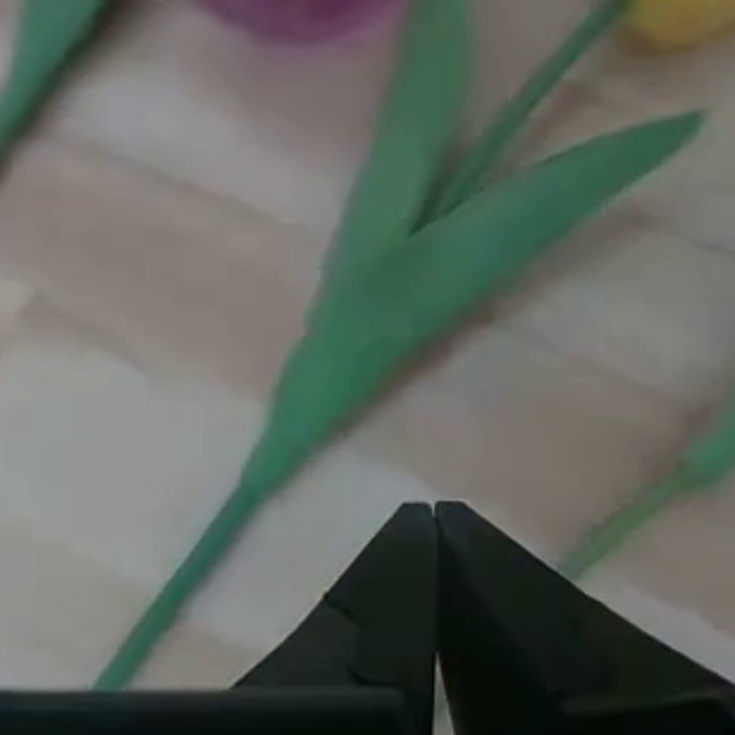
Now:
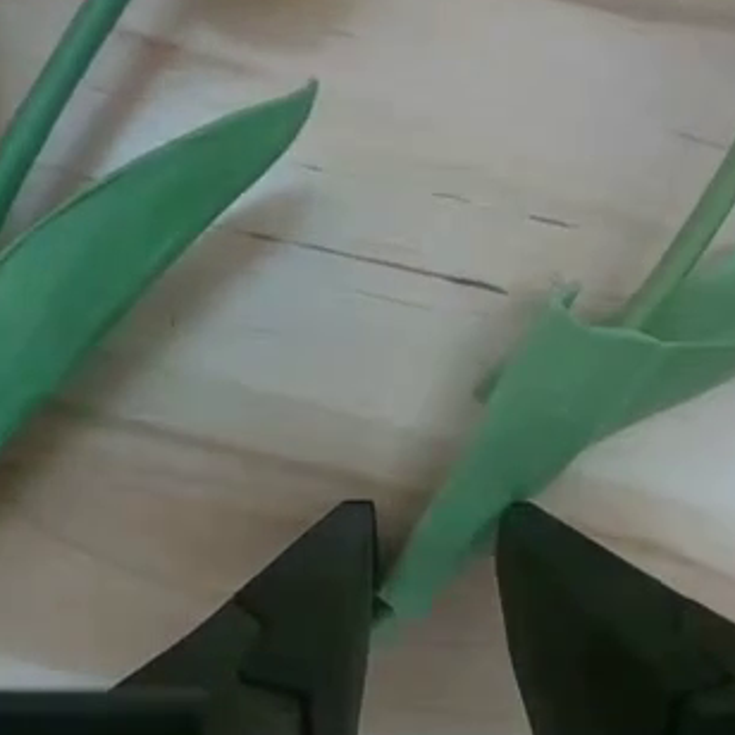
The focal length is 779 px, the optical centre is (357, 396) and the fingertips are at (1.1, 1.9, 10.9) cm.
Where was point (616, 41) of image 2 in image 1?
out of view
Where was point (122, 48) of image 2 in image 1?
[558, 91]
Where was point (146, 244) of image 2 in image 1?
[571, 202]
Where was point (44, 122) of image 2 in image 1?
[507, 129]
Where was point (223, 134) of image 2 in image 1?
[633, 134]
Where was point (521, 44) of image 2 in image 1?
out of view
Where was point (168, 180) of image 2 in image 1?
[594, 160]
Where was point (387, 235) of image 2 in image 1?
[733, 233]
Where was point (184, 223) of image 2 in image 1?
[596, 193]
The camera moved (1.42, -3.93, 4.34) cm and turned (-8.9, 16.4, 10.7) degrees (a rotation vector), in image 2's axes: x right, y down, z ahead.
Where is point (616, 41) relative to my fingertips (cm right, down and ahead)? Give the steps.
In image 1: out of view, so can't triangulate
Depth ≈ 10.6 cm
Right of the camera = (x - centre x) · depth / focal length = (616 - 357) · 10.6 / 779 = 3.5 cm
Down from the camera = (y - centre y) · depth / focal length = (41 - 396) · 10.6 / 779 = -4.8 cm
Offset = (right, down, depth) - fingertips = (3.5, -4.8, 10.6) - (1.1, 1.9, 10.9) = (2.4, -6.7, -0.3) cm
Between the fingers? no
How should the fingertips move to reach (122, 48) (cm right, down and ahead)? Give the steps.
In image 1: (558, 91)
Lens distortion: small
Corrected for the turn = (558, 91) rotated by (8.9, -16.4, -10.7) degrees = (264, -63)
Disparity in x = 264 - 122 = 142 px
Pixels from centre = 264 - 357 = -93 px
Depth = (focal length · move right - pixels from centre · move ahead) / disparity = (779 · 1.42 - (-93) · 4.34) / 142 = (1106.18 - (-403.62)) / 142 = 1509.8 / 142 = 10.6 cm
Right of the camera = (x - centre x) · depth / focal length = (122 - 357) · 10.6 / 779 = -3.2 cm
Down from the camera = (y - centre y) · depth / focal length = (48 - 396) · 10.6 / 779 = -4.7 cm
Offset = (right, down, depth) - fingertips = (-3.2, -4.7, 10.6) - (1.1, 1.9, 10.9) = (-4.3, -6.6, -0.3) cm
Between the fingers? no
